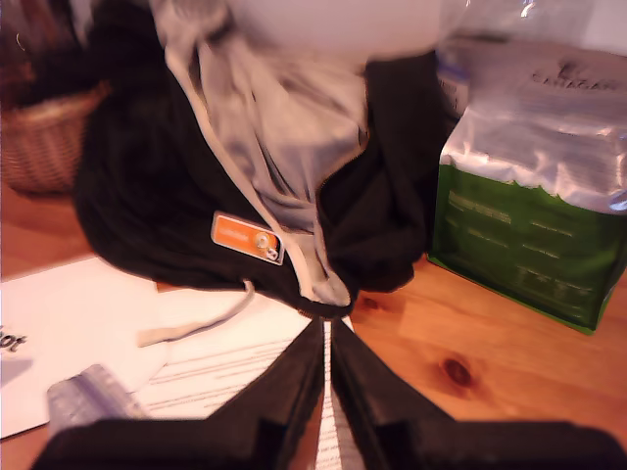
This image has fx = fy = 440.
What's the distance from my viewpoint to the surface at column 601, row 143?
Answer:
I'd estimate 35.8 cm.
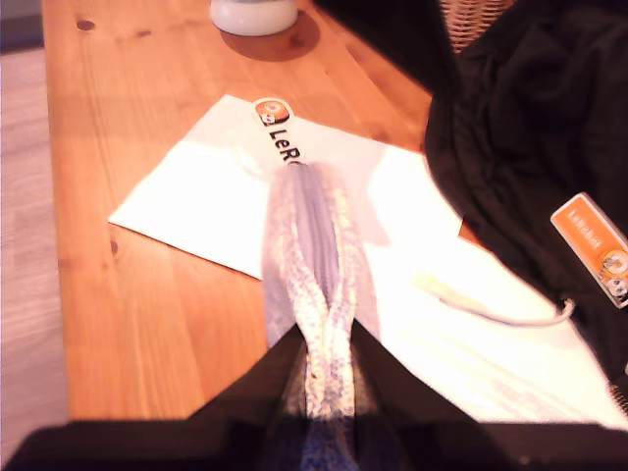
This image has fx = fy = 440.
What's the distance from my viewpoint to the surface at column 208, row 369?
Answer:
I'd estimate 32.4 cm.
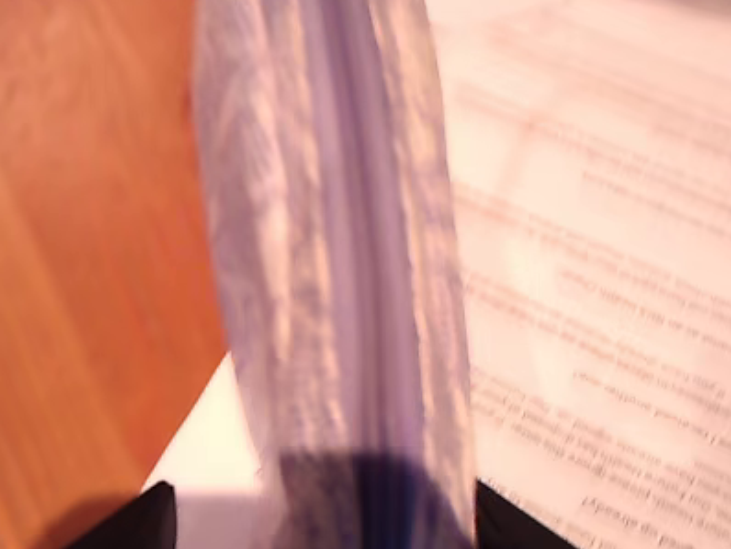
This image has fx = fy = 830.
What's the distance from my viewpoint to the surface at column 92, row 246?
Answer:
I'd estimate 23.3 cm.
